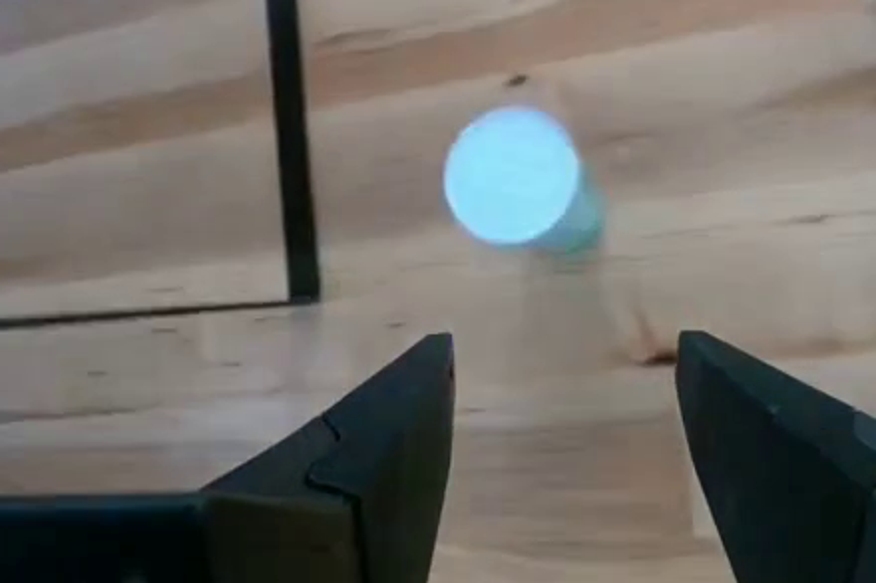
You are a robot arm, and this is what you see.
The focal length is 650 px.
How far to the side of the end effector does the blue bottle at (x=516, y=182) lie? Reply in plain English.
=> Looks like 1.0 cm to the left.
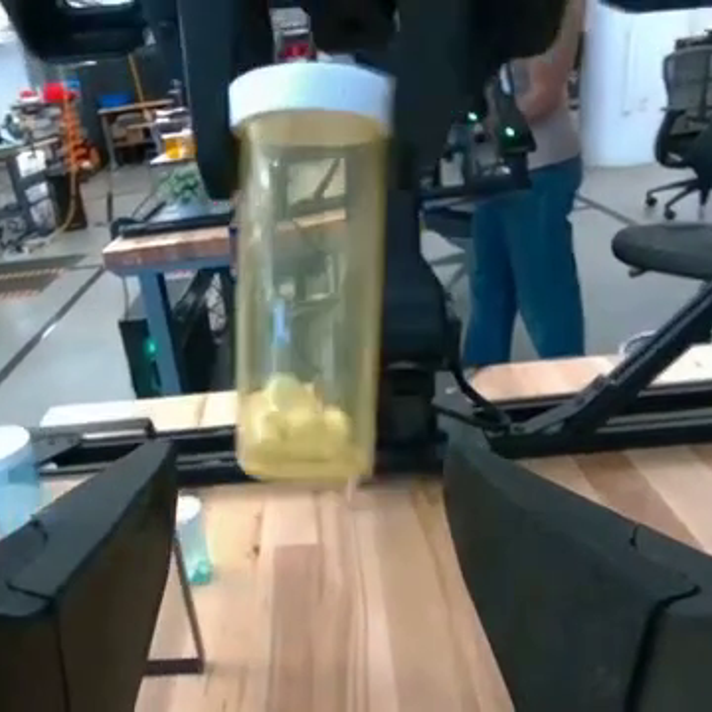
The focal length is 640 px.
How far to the side of the end effector does the yellow medicine bottle at (x=311, y=279) lie? Reply in plain English.
=> Looks like 0.2 cm to the left.
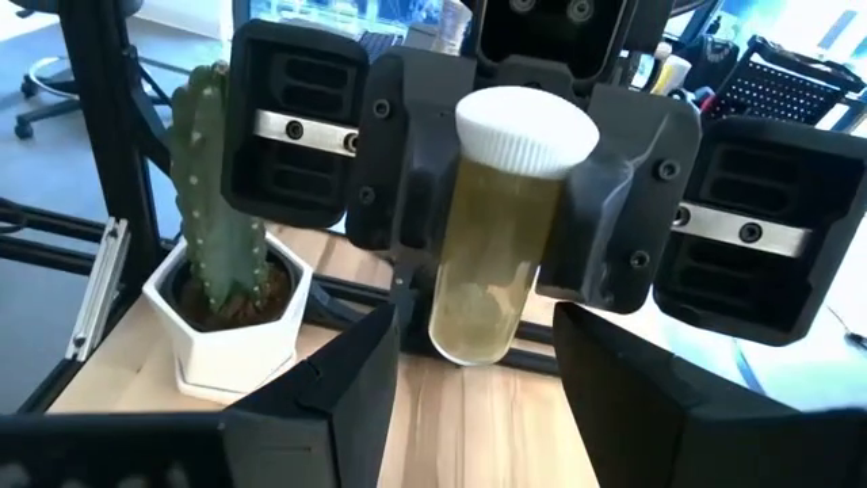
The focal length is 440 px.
How far to the side of the end effector does the medicine bottle at (x=500, y=231) lie? Reply in plain English.
=> Looks like 0.2 cm to the right.
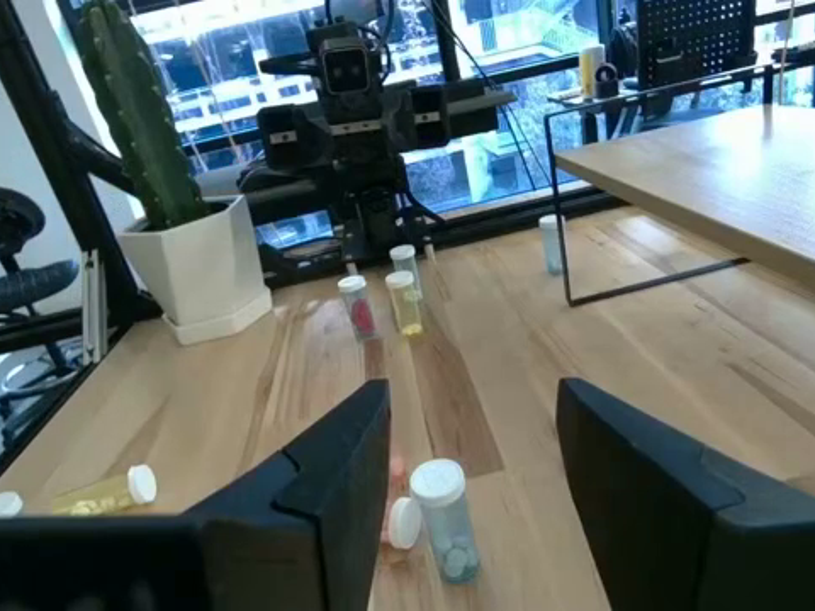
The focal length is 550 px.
How far to the side of the end effector does the bluish bottle at (x=445, y=520) lie? Reply in plain English.
=> Looks like 0.3 cm to the left.
